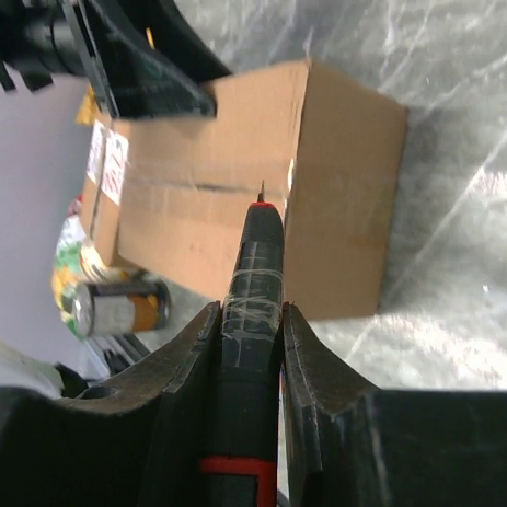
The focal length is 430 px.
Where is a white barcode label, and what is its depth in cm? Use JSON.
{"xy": [116, 145], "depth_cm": 50.4}
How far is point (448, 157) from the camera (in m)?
0.29
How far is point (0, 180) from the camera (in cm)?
73.3
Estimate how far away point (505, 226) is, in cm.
26.0
